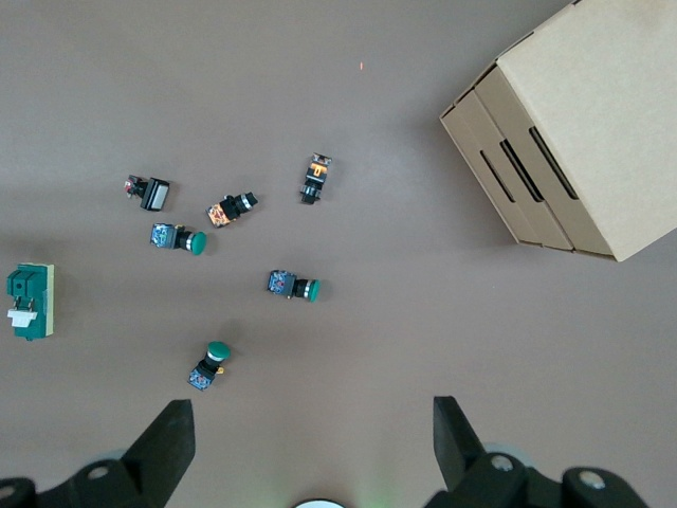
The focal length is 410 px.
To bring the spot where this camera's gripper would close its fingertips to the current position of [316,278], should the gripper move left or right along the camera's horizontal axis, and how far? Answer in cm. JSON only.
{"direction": "left", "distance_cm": 2.9}

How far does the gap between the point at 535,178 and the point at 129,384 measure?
2.322ft

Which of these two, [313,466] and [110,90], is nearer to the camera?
[110,90]

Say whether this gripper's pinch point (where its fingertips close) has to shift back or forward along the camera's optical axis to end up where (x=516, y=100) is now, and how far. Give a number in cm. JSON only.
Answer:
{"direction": "forward", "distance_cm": 24.7}

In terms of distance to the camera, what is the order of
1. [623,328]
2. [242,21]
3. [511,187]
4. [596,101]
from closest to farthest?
[596,101]
[511,187]
[242,21]
[623,328]

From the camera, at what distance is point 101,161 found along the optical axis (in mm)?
661

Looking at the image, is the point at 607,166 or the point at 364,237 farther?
the point at 364,237

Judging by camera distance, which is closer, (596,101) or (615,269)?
(596,101)

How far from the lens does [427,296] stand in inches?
26.87

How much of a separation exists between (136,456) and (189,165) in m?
0.613

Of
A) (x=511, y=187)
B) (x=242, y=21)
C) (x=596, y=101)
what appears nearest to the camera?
(x=596, y=101)

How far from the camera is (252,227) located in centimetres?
67.1

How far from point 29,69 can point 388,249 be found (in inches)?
25.31

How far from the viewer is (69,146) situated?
659 millimetres

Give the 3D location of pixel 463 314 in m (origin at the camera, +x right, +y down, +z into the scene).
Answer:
(0.206, 0.099, 0.686)

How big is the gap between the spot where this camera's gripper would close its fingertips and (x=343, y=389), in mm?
564

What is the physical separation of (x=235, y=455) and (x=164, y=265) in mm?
355

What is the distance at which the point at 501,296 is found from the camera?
682 mm

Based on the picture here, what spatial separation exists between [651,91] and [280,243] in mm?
509

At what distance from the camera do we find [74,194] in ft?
2.189

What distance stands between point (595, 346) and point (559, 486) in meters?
0.705

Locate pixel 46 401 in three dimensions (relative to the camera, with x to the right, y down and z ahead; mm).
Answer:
(-514, 254, 706)

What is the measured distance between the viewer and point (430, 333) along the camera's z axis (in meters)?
0.689

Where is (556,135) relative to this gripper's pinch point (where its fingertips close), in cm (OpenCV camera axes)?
(22.7, -17.9, 24.2)

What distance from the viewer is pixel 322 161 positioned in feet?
2.065

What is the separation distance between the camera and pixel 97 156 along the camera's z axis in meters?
0.660

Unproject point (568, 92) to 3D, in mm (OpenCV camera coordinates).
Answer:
(225, -161, 401)
